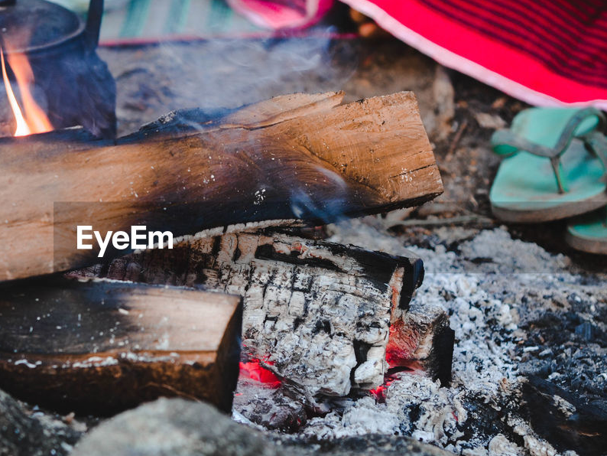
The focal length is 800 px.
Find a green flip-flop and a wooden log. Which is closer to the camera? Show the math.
Green flip-flop: pixel (548, 167), depth ≈ 81.5 cm
Wooden log: pixel (92, 187), depth ≈ 50.4 cm
Compare the depths: 50.4 < 81.5
Answer: wooden log
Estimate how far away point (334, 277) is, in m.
0.56
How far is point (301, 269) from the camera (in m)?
0.56
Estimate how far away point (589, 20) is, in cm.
91.3
